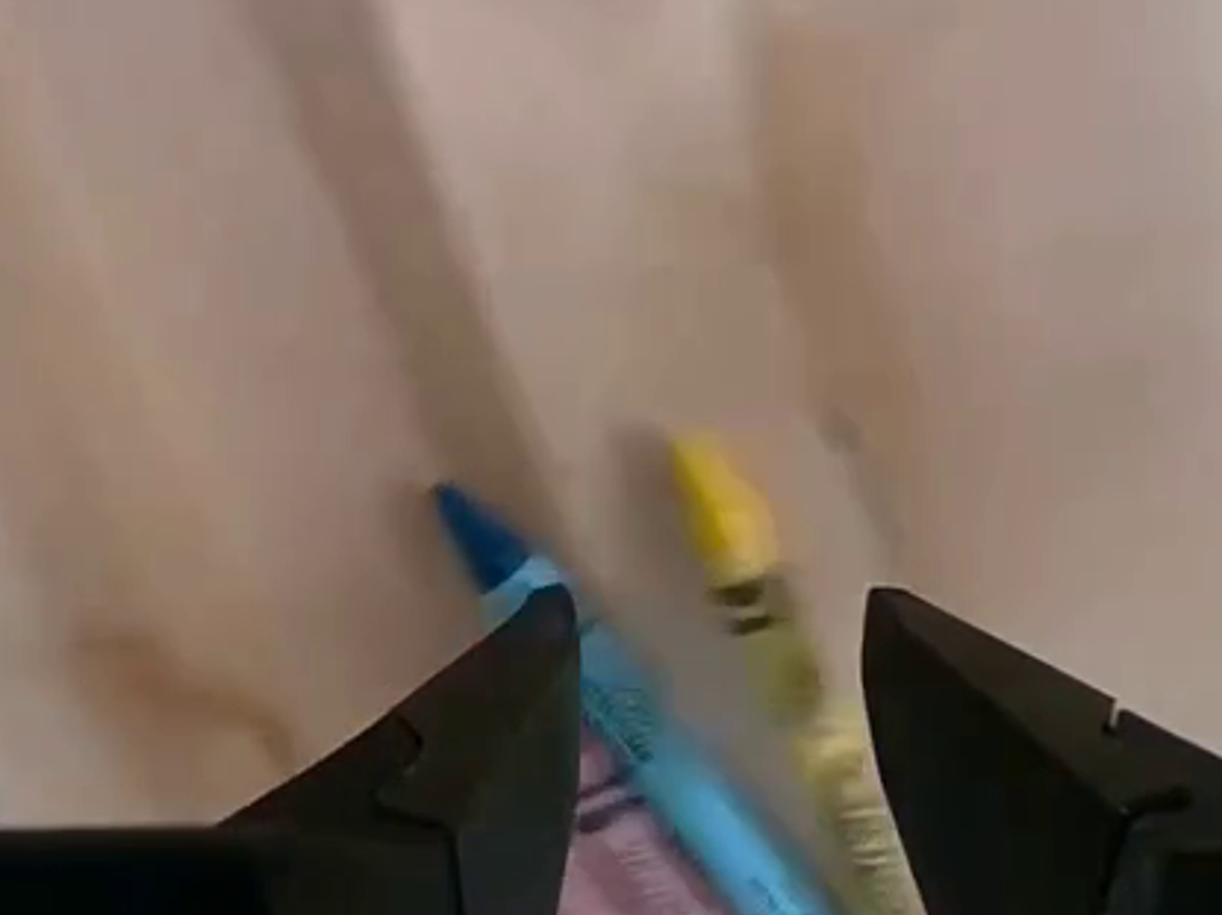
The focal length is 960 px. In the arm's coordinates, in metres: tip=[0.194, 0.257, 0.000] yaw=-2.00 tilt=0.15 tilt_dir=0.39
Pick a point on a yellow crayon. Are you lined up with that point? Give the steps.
Yellow crayon: pixel (734, 536)
Spot straight below the gripper: (739, 595)
Error right in the picture ≈ 0.000 m
Error up in the picture ≈ 0.008 m
Picture right, in the arm's axes = (cos(yaw), sin(yaw)) = (cos(-2.00), sin(-2.00)) = (-0.416, -0.909)
Picture up, in the arm's axes = (-sin(yaw), cos(yaw)) = (0.909, -0.416)
Move = error right × picture right + error up × picture up = 0.000 × (-0.416, -0.909) + 0.008 × (0.909, -0.416) = (0.007, -0.003) m
Target = tip + move = (0.194, 0.257) + (0.007, -0.003) = (0.201, 0.254) m
Length of the move = √(0.007² + (-0.003)²) = 0.008 m
Lined up (within 0.02 m)? 0.008 < 0.02, so yes
